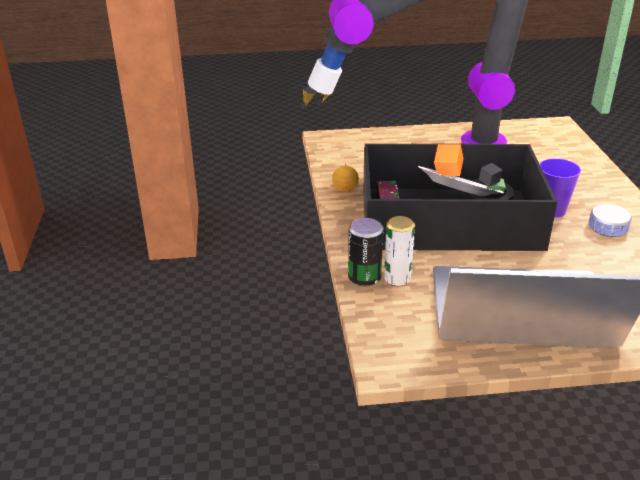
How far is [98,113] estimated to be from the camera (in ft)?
13.198

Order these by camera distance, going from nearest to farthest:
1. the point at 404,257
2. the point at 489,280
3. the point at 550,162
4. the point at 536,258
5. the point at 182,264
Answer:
1. the point at 489,280
2. the point at 404,257
3. the point at 536,258
4. the point at 550,162
5. the point at 182,264

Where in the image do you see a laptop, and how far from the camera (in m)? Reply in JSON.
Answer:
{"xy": [535, 306], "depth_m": 1.206}

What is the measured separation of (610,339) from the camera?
1.265m

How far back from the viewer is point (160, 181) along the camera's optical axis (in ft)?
8.761

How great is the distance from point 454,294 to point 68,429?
1426mm

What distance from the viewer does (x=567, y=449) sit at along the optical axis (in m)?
2.070

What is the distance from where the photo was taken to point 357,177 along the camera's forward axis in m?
1.729

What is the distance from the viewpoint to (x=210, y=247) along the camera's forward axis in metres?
2.928

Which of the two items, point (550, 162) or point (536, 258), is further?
point (550, 162)

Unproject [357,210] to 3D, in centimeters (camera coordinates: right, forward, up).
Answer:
(8.6, 167.9, 6.7)

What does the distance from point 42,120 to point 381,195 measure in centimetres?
287.3

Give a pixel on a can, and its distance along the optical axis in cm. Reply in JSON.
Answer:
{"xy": [365, 251], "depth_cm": 139.1}

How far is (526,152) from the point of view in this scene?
66.51 inches

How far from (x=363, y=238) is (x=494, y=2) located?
390.8 cm

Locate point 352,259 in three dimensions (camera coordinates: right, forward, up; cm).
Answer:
(6.3, 141.6, -3.8)

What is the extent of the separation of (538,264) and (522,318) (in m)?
0.295

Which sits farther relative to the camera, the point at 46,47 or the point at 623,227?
the point at 46,47

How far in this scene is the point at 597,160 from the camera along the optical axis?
1872mm
